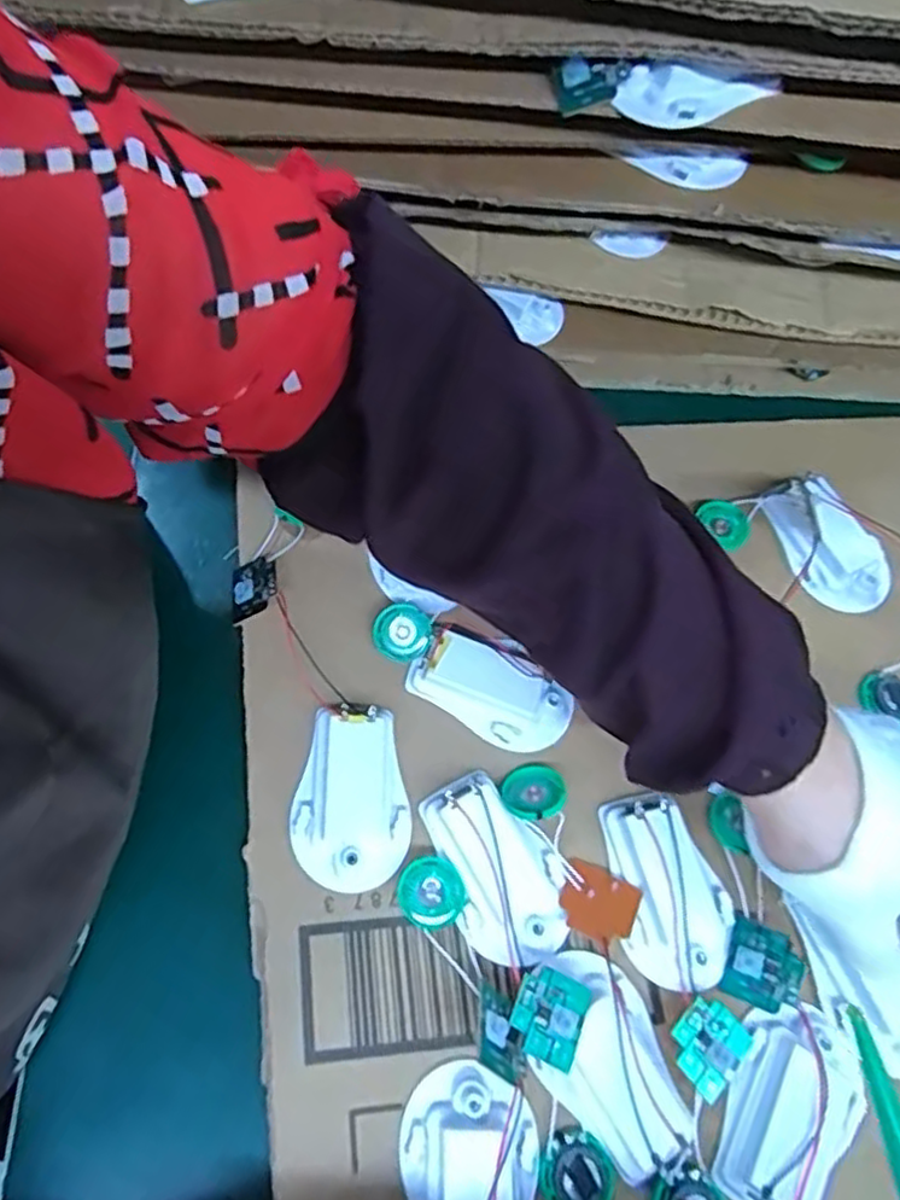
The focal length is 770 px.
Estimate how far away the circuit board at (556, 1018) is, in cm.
30.5
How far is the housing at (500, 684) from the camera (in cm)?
36.8
